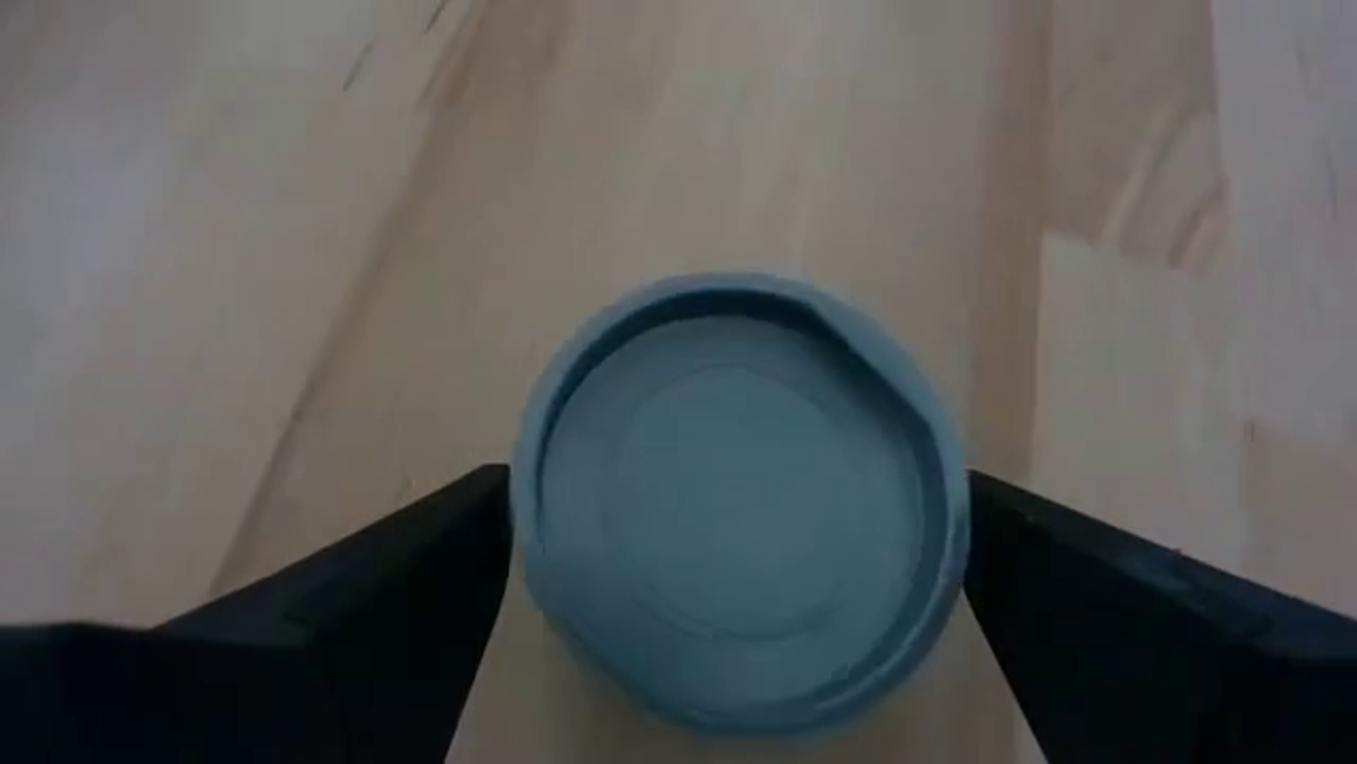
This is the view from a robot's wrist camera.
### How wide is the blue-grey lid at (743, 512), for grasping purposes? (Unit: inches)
Close to 2.6 in.

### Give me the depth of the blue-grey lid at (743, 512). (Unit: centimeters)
The camera is 10.3 cm from the blue-grey lid at (743, 512).

